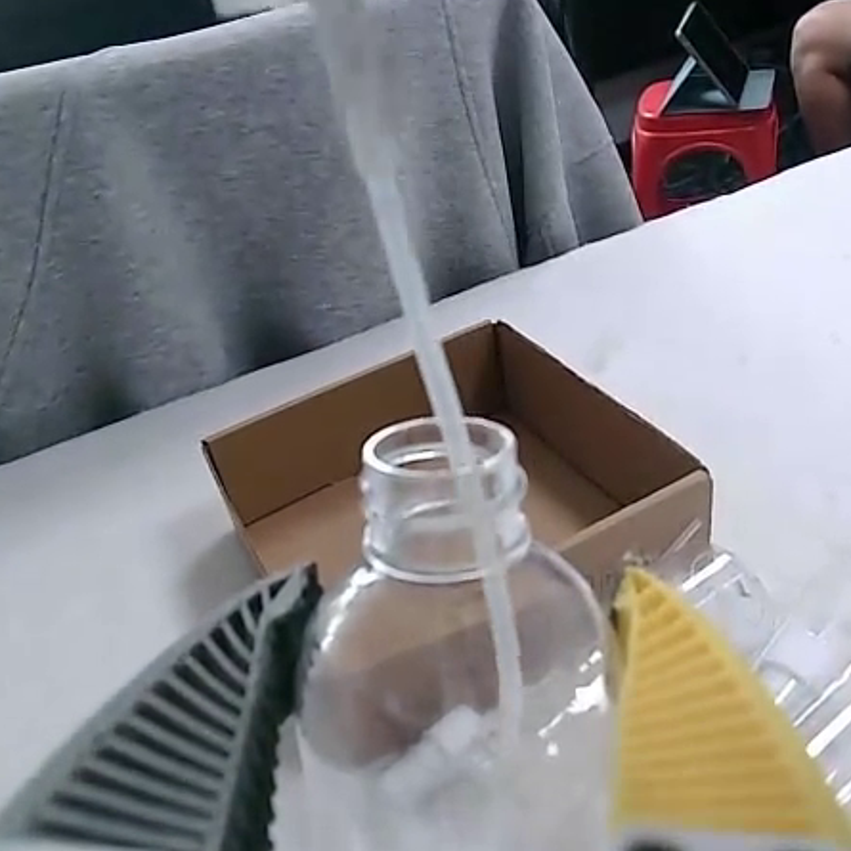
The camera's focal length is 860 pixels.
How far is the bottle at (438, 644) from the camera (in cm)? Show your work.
Physical size ≈ 3.8 cm
Endpoints: (310, 644), (605, 644)
Apparent size = 605 − 310 = 295 px
Depth = focal length × physical size / apparent size = 860 × 3.8 / 295 = 11.1 cm
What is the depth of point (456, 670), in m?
0.108
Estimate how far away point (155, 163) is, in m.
0.507
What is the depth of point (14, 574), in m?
0.445
